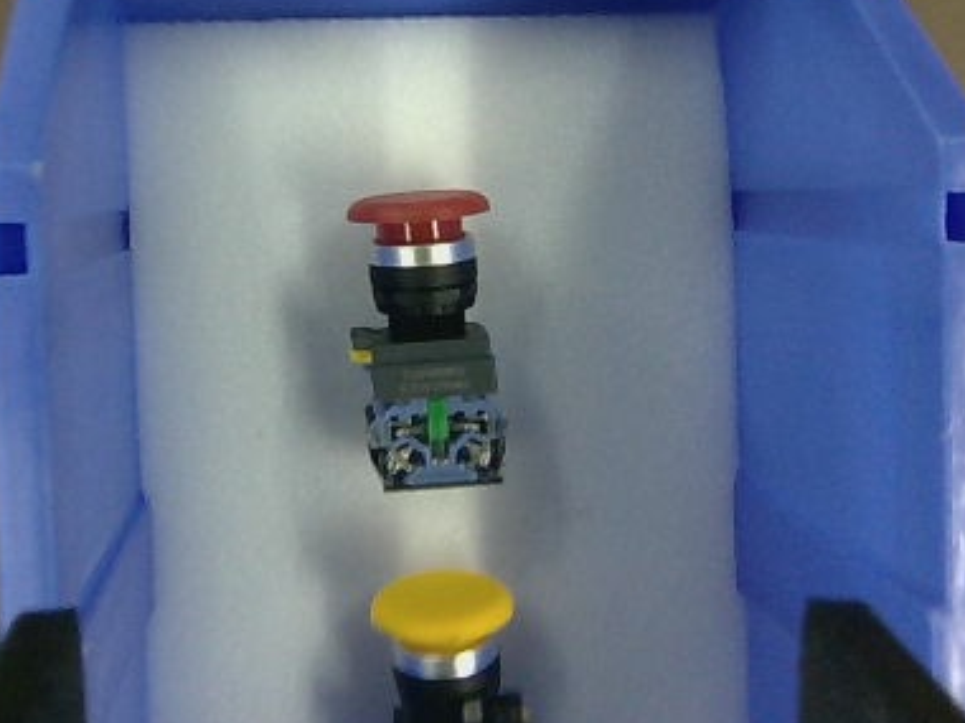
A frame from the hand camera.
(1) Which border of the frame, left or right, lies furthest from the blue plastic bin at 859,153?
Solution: left
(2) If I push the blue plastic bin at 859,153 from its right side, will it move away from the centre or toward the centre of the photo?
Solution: toward the centre
